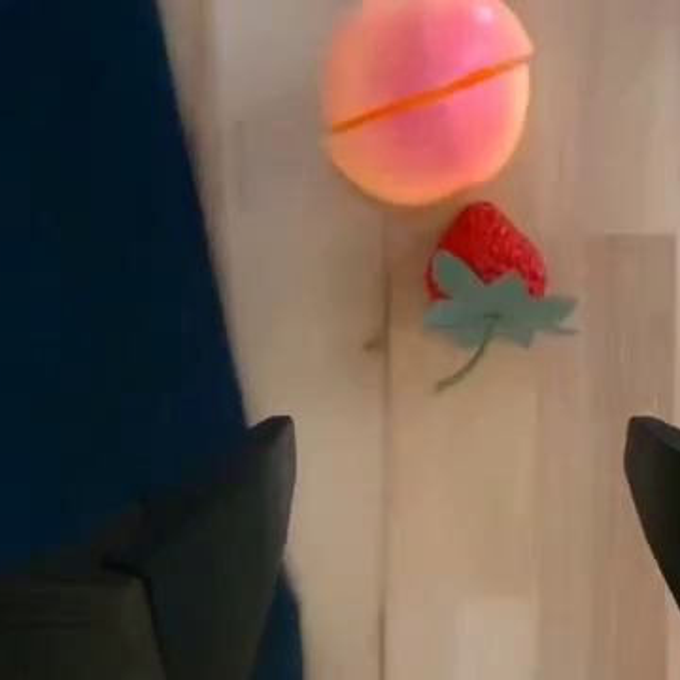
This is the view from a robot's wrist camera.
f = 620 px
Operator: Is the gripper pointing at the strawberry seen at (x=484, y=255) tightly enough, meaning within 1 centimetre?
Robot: No
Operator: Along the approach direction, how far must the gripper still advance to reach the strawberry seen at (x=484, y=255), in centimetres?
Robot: Along the tool axis, the strawberry seen at (x=484, y=255) sits beyond the tool tip by 6.7 centimetres.
